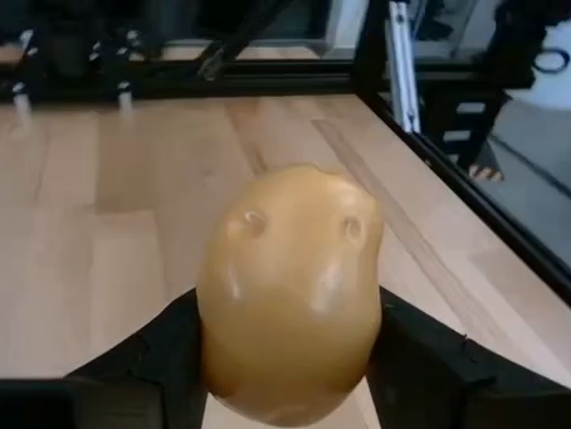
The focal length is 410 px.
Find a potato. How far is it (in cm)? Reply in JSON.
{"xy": [291, 296], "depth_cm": 6.9}
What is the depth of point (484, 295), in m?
0.292
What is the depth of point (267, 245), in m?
0.073
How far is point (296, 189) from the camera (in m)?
0.080
